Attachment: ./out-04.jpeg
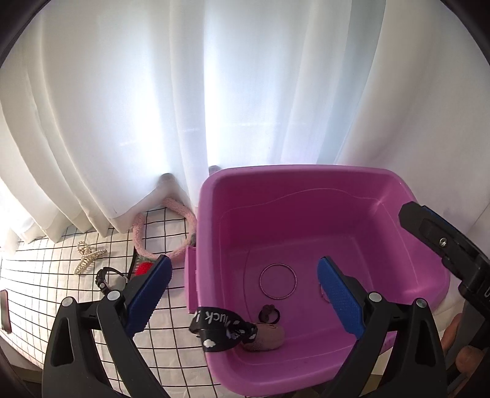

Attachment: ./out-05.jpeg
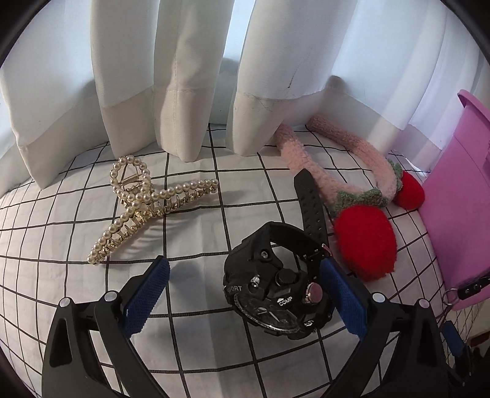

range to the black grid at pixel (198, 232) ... 13.2 cm
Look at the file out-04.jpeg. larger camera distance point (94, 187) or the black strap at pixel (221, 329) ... point (94, 187)
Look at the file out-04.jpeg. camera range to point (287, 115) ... 25.7 cm
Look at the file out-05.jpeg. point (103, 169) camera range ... 15.6 cm
